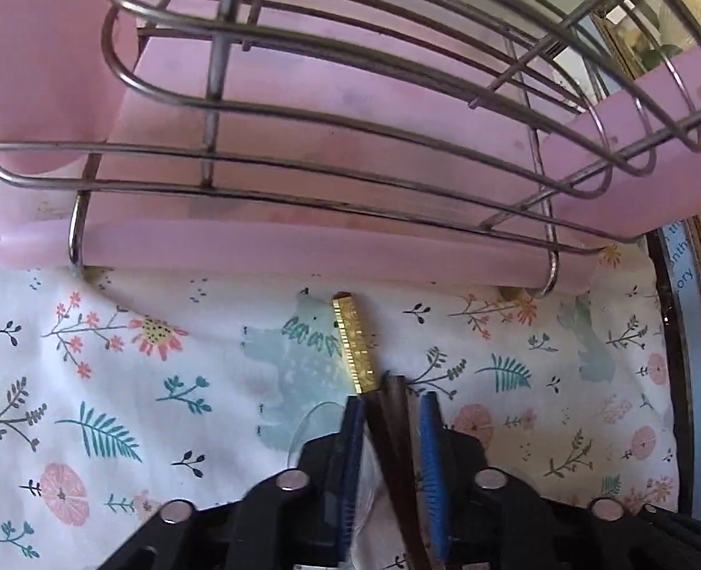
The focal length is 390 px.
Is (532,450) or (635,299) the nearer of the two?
(532,450)

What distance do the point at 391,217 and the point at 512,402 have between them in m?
0.105

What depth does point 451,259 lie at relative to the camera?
13.3 cm

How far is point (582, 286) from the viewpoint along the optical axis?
16.3 centimetres

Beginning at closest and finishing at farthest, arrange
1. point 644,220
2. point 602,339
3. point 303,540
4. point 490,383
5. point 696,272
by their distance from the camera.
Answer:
point 303,540 < point 644,220 < point 490,383 < point 602,339 < point 696,272

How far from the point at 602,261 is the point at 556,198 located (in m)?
0.098

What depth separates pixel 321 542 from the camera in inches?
2.54

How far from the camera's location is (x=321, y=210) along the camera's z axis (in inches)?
4.54

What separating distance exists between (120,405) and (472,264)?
0.437 feet

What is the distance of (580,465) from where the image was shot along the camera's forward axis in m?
0.163

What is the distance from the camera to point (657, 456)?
172 millimetres

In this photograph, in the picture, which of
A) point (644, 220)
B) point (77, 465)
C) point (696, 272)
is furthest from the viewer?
point (696, 272)

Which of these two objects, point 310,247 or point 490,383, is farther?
point 490,383

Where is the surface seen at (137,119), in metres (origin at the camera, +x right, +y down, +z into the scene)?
(-0.065, -0.051, 0.097)

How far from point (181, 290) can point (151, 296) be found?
11mm

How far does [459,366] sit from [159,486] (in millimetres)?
126

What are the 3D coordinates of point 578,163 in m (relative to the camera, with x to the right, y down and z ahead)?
(0.088, -0.049, 0.127)

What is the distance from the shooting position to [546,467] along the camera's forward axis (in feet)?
0.515

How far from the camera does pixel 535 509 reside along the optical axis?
64 millimetres

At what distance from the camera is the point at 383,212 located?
0.116 metres

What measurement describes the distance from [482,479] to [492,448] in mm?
87

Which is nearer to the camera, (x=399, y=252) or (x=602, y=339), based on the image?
(x=399, y=252)

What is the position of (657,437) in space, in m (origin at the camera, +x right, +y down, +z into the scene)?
(0.194, 0.095, 0.173)
